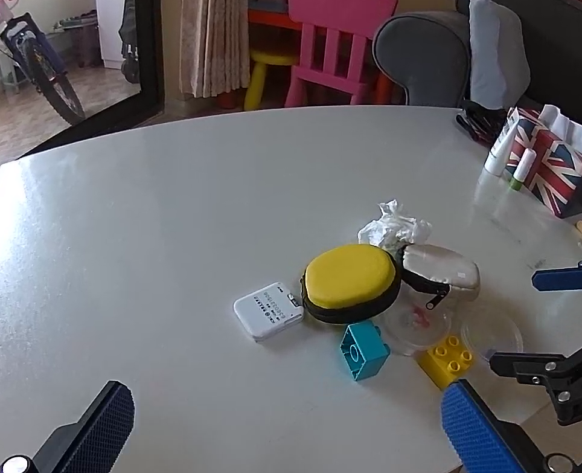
Looking at this photo, is pixel <439, 67> or pixel <139, 69> farther from where the picture was taken?
=> Pixel <139, 69>
Along the optical axis, what's the offset from pixel <375, 228> to pixel <37, 116> (inches)?
=> 47.1 in
Which is nearer to the camera, would you say: pixel <37, 54> or pixel <158, 151>?
=> Pixel <158, 151>
Less than 150 in between the lens and pixel <72, 41>? (yes/no)
=> Yes
What's the 3D distance pixel <37, 54> to pixel <439, 67> (inches)?
=> 57.3 in
